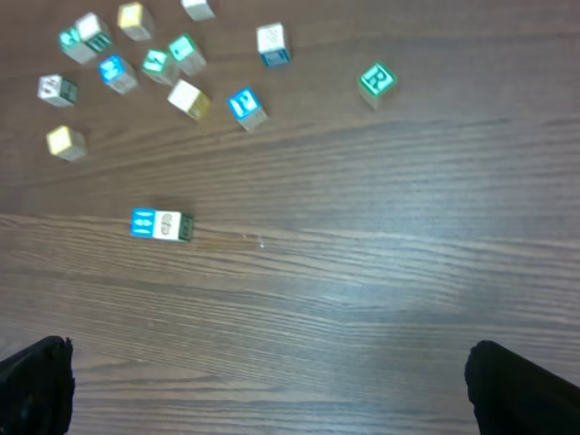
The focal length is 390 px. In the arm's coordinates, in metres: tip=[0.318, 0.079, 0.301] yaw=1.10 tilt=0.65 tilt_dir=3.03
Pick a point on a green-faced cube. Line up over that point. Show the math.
Green-faced cube: at (378, 79)
Spot straight below the gripper: (362, 304)
Gap right in the image ≈ 0.024 m
Gap up in the image ≈ 0.222 m
Image right, in the arm's axes = (cos(yaw), sin(yaw)) = (cos(1.10), sin(1.10)) = (0.454, 0.891)
Image up, in the arm's axes = (-sin(yaw), cos(yaw)) = (-0.891, 0.454)
Move = gap right × image right + gap up × image up = 0.024 × (0.454, 0.891) + 0.222 × (-0.891, 0.454) = (-0.187, 0.122) m
Goal = tip + move = (0.318, 0.079) + (-0.187, 0.122) = (0.131, 0.201) m
Length of the move = √((-0.187)² + 0.122²) = 0.223 m
Lined up already (within 0.02 m)? 0.223 ≥ 0.02, so no
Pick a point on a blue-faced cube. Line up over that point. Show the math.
Blue-faced cube: at (244, 106)
Spot straight below the gripper: (362, 304)
Gap right in the image ≈ -0.119 m
Gap up in the image ≈ 0.210 m
Image right, in the arm's axes = (cos(yaw), sin(yaw)) = (cos(1.10), sin(1.10)) = (0.454, 0.891)
Image up, in the arm's axes = (-sin(yaw), cos(yaw)) = (-0.891, 0.454)
Move = gap right × image right + gap up × image up = -0.119 × (0.454, 0.891) + 0.210 × (-0.891, 0.454) = (-0.241, -0.011) m
Goal = tip + move = (0.318, 0.079) + (-0.241, -0.011) = (0.077, 0.068) m
Length of the move = √((-0.241)² + (-0.011)²) = 0.241 m
Lined up already (within 0.02 m)? 0.241 ≥ 0.02, so no
